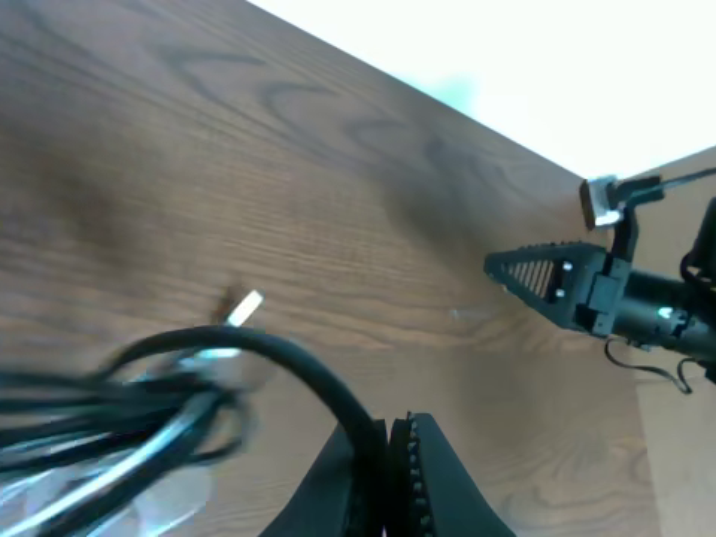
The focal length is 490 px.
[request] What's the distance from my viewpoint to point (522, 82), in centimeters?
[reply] Roughly 66.5 cm from the viewpoint.
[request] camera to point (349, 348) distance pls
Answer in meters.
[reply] 0.486 m.
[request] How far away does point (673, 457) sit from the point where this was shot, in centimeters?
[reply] About 84.1 cm.
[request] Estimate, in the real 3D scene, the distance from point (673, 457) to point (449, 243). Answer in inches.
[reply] Just about 24.7 in.
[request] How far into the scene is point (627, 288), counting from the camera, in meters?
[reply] 0.356 m from the camera.
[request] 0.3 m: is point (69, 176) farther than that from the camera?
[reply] yes
